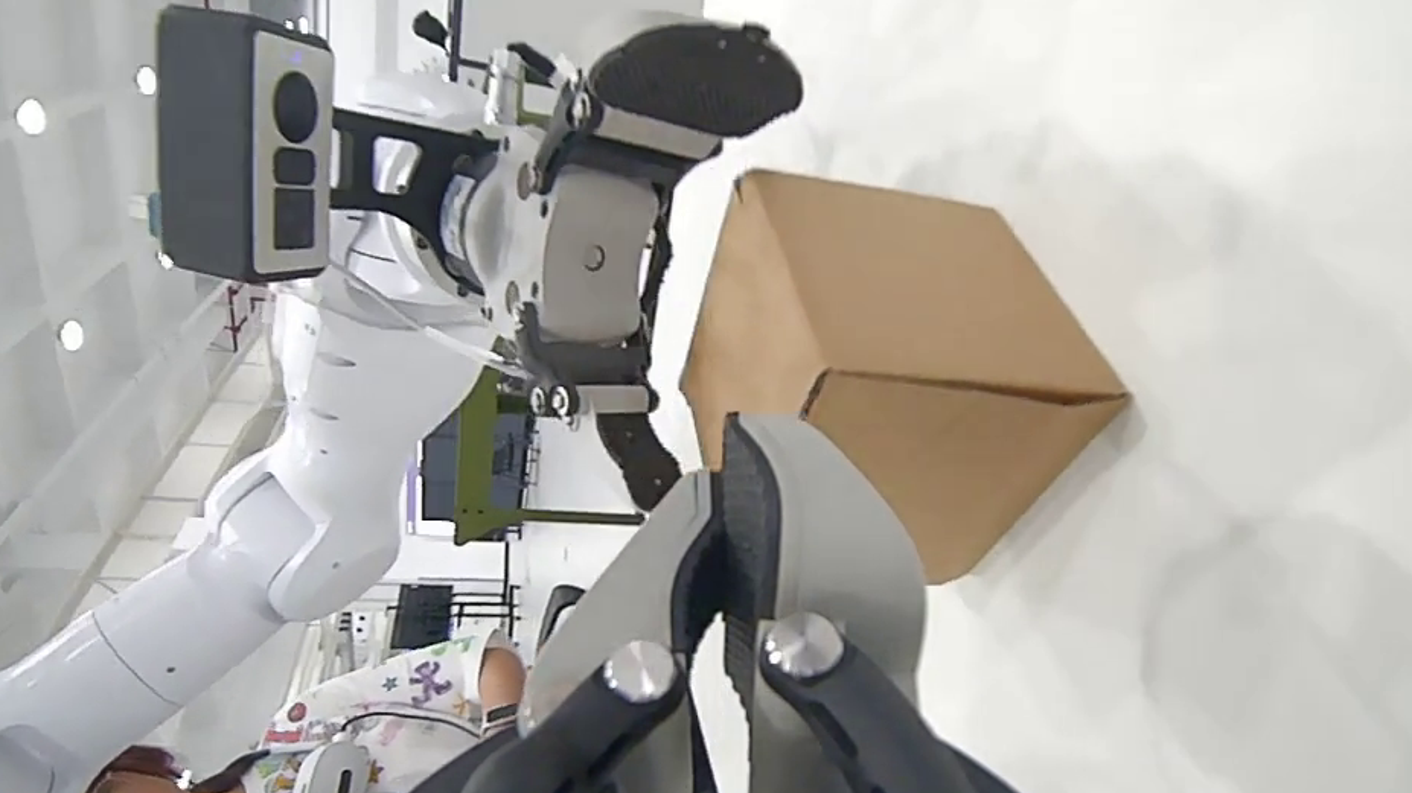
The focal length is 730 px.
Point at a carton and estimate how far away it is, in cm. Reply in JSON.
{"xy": [884, 347], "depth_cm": 16.1}
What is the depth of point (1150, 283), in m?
0.170
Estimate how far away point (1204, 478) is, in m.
0.155
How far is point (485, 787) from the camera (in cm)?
7.0
